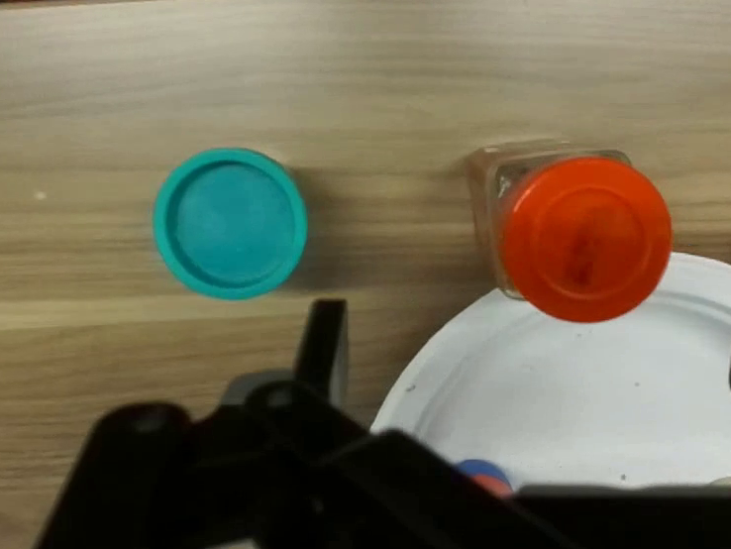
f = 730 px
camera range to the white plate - 304 millimeters
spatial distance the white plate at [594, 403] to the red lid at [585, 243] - 142 millimeters
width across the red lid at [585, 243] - 43 millimeters
